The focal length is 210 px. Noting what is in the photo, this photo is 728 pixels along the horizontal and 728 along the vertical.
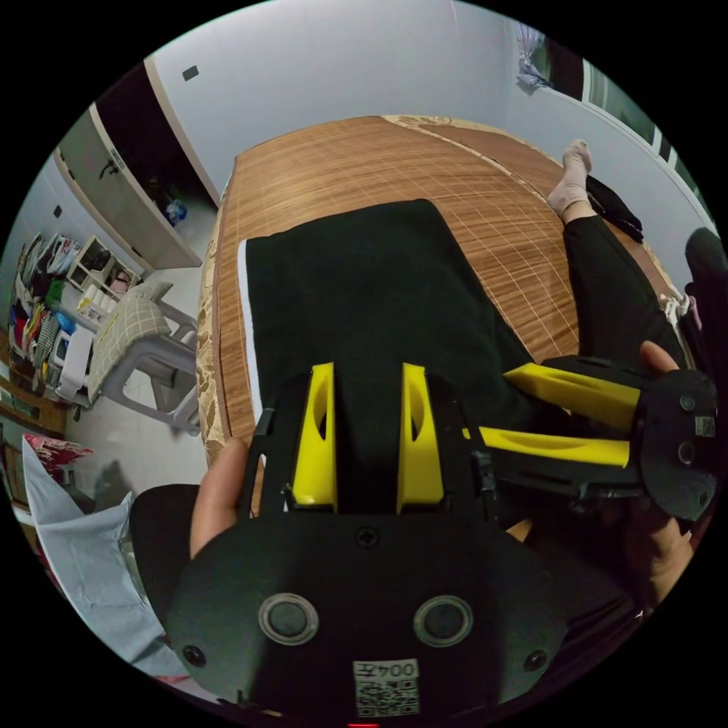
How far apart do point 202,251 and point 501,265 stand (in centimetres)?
219.2

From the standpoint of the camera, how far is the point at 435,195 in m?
0.39

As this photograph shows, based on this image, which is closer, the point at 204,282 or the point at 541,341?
the point at 541,341

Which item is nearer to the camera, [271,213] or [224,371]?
[224,371]

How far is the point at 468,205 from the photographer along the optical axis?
37.5 cm

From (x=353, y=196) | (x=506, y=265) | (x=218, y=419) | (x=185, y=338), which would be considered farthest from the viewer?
(x=185, y=338)

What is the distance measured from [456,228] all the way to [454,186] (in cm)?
20.6

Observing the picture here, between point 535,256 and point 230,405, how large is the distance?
615 millimetres

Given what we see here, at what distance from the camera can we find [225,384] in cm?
27.8

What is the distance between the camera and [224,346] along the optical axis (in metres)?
0.30

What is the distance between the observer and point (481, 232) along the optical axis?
1.133 feet

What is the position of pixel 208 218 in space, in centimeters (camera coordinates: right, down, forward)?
(-170.8, -164.1, 157.0)

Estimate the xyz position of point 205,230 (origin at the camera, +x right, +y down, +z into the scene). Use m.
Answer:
(-1.601, -1.395, 1.495)

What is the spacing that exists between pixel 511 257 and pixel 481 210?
16.0cm

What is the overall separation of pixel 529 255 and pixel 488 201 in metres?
0.20

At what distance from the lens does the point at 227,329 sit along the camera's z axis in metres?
0.31

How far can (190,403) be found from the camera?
787 millimetres

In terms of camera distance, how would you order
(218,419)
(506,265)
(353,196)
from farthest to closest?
(353,196) > (506,265) > (218,419)

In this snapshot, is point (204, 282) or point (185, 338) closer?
point (204, 282)

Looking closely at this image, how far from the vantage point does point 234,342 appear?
299 mm

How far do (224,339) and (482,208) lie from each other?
0.61 m

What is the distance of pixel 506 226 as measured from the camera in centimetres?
34.9

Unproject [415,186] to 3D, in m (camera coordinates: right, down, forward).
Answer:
(0.124, -0.465, 0.412)
